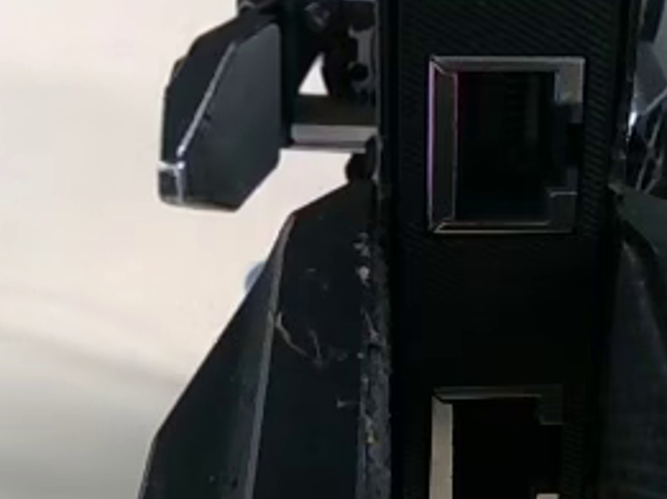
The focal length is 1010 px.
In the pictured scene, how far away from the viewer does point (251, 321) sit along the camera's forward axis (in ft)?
0.24

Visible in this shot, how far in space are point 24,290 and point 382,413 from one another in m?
0.32

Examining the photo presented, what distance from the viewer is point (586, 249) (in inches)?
3.37

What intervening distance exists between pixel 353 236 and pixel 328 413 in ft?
0.07

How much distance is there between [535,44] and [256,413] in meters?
0.04

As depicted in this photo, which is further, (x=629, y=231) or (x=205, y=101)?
(x=205, y=101)

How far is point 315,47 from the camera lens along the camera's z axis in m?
0.21

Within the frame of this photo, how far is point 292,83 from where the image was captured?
7.98 inches

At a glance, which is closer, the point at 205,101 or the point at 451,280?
the point at 451,280

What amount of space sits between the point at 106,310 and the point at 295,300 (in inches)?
12.25

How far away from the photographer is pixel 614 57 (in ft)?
0.27

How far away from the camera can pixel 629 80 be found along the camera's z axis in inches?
3.33

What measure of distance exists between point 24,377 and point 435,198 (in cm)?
28.0

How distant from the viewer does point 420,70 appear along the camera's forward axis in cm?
8.3

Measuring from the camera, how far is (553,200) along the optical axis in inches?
3.33

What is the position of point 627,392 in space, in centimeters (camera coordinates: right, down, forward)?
(2.3, 1.1, 8.1)

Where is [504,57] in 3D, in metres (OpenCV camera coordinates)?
(0.014, -0.016, 0.083)

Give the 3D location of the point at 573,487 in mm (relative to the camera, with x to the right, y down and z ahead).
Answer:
(22, 21, 92)

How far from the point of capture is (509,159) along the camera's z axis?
8.4 cm
